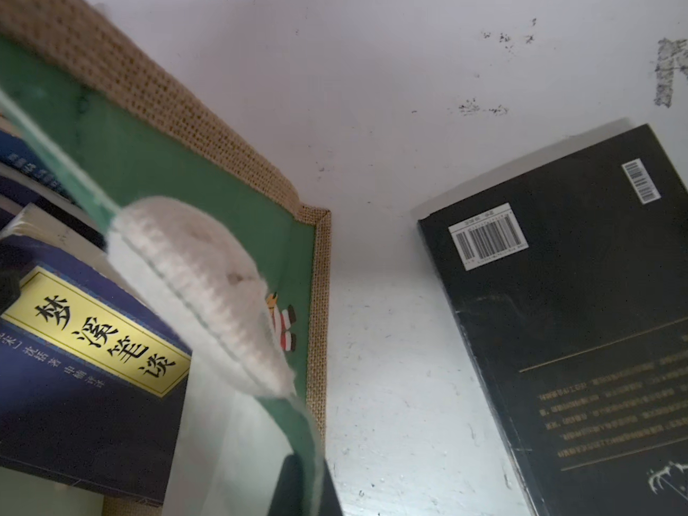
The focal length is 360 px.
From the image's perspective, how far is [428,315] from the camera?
25.1 cm

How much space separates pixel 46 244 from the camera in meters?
0.128

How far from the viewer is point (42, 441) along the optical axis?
0.549 feet

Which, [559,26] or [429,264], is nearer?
[429,264]

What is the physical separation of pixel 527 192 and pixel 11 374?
29.6 cm

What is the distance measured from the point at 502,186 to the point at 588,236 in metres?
0.056

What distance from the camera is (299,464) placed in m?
0.083

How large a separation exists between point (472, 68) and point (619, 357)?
0.666ft

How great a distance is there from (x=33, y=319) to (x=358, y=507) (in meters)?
0.215

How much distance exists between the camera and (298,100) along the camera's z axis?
0.291 meters

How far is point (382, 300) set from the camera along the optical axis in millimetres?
255

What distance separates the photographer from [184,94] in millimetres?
88

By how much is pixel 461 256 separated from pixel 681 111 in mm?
166

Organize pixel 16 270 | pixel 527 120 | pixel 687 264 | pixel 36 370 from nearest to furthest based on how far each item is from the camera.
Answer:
pixel 16 270
pixel 36 370
pixel 687 264
pixel 527 120

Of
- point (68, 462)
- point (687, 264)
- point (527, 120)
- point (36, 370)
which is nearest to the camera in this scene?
point (36, 370)

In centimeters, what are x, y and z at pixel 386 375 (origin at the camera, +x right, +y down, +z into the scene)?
(2.8, 7.5, 24.6)

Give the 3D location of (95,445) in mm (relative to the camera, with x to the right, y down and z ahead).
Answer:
(-142, 99, 184)

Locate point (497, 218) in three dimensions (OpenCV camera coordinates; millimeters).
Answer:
(96, -23, 242)

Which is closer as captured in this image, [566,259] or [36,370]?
[36,370]

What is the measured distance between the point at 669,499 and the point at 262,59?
37.9 centimetres

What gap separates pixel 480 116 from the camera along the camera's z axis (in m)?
0.273

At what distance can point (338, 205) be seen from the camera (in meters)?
0.272
